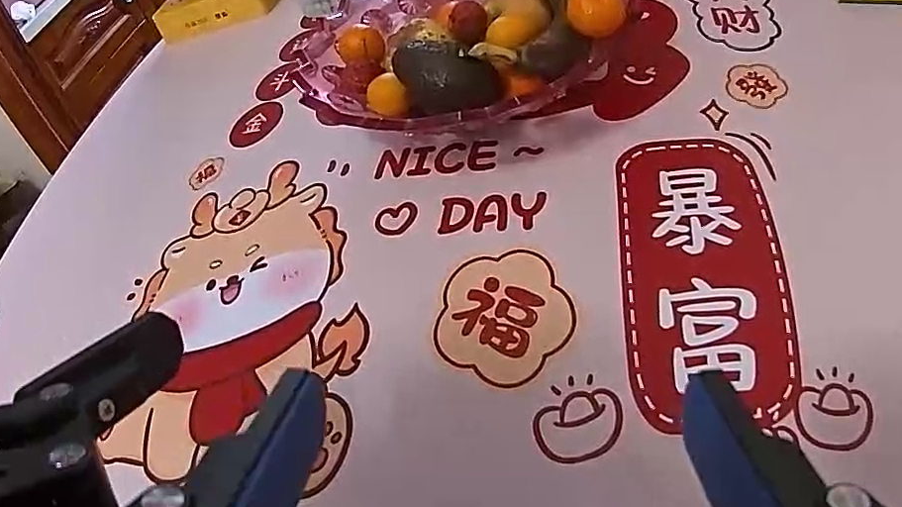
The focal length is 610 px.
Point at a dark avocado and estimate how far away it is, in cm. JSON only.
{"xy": [443, 82], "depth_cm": 40.2}
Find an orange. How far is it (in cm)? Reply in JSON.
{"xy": [597, 11], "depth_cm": 39.7}
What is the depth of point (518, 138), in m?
0.44
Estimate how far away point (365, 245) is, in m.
0.40
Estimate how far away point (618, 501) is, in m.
0.26
